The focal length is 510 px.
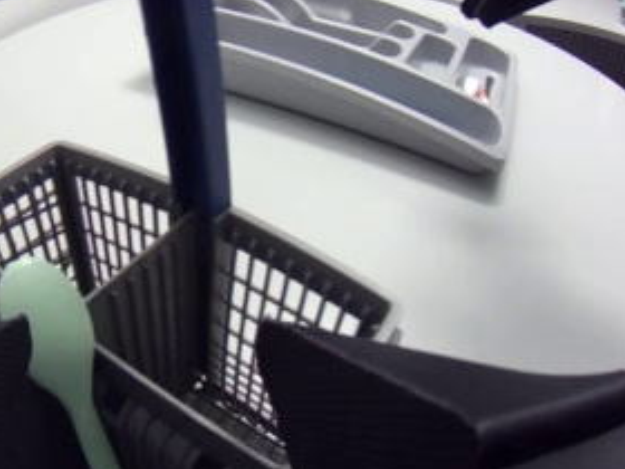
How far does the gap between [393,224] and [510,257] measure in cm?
9.1

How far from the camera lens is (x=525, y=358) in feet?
0.941

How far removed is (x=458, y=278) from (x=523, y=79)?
15.80 inches

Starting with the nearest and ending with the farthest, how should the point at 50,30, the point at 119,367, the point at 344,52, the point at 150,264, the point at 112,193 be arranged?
the point at 119,367
the point at 150,264
the point at 112,193
the point at 344,52
the point at 50,30

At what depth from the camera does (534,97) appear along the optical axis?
22.42 inches

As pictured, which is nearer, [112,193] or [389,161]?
[112,193]

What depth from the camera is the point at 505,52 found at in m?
0.578

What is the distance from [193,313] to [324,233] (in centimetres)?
16.7

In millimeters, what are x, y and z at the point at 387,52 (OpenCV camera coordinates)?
(89, -188, 516)

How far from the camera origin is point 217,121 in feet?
0.452

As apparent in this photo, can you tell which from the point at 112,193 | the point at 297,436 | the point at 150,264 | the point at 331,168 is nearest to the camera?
the point at 297,436

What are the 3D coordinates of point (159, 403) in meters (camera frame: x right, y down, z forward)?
(-0.038, 0.045, 0.124)

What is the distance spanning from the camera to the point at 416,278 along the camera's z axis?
324 mm

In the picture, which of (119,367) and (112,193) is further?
(112,193)

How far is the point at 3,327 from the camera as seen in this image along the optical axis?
3.21 inches

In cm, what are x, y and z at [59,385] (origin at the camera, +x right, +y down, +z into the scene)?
(-6.5, 4.2, 11.9)

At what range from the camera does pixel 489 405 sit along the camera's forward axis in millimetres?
57

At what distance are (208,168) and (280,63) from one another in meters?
0.296

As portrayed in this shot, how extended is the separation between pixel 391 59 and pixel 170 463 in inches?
16.72

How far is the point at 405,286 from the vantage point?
316mm

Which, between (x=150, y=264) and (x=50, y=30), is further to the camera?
(x=50, y=30)

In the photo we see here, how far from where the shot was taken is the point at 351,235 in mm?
345

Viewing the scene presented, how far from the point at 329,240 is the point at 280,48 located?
0.825ft
